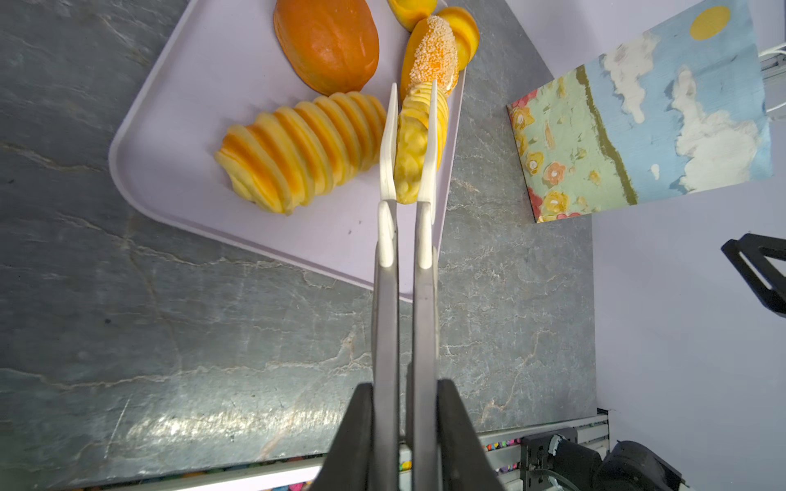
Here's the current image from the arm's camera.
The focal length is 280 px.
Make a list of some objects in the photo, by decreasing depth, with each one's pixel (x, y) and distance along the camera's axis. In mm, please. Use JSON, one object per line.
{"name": "yellow round pastry", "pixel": [465, 29], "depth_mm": 339}
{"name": "colorful landscape painting", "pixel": [677, 109], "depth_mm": 336}
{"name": "brown bread bun", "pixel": [332, 46], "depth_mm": 220}
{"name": "light purple tray", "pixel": [223, 64], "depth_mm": 206}

